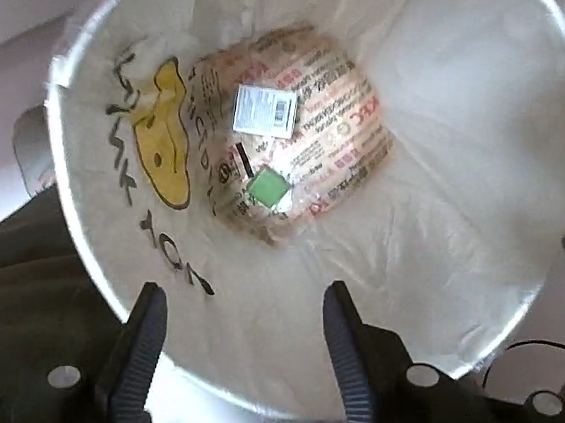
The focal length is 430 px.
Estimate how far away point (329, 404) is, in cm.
19.8
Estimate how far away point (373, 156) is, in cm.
42.1
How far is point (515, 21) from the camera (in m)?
0.180
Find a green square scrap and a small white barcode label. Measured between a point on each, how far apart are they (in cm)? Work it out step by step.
Green square scrap: at (269, 186), depth ≈ 43.4 cm
Small white barcode label: at (265, 113), depth ≈ 39.1 cm
Difference in the image plane ≈ 6.7 cm
Depth difference = 43.4 − 39.1 = 4.3 cm
Straight-line distance = √(difference in the image plane² + depth difference²) = √(6.7² + 4.3²) = 8.0 cm
